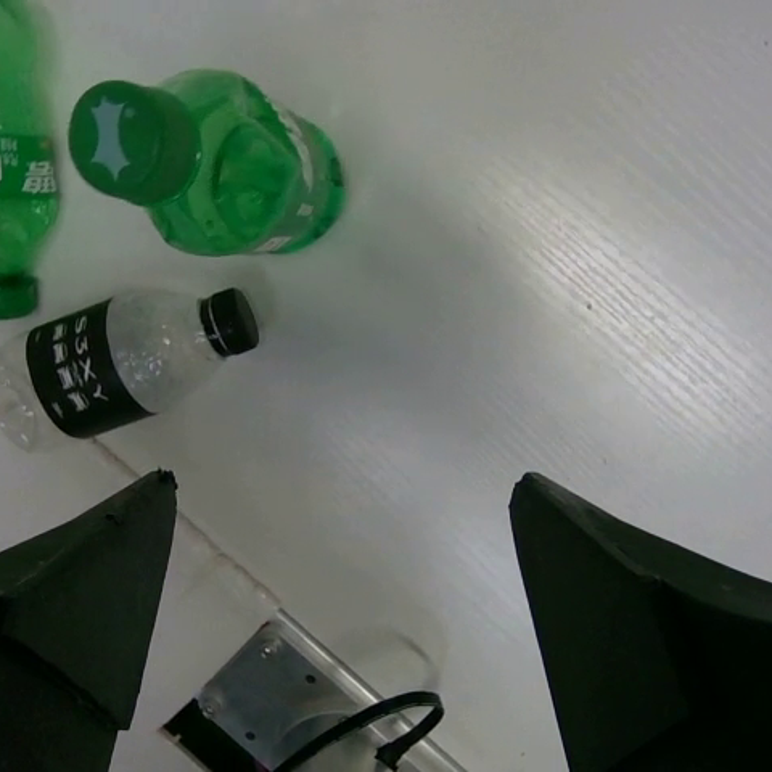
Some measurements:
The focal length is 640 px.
If you faced the camera, which of your ears, right or left, would be farther from the upright green bottle at x=213, y=161?
=> Left
If you read the photo like a line of Hebrew text, does the dark-label bottle at x=118, y=370 come after or before the middle?
=> After
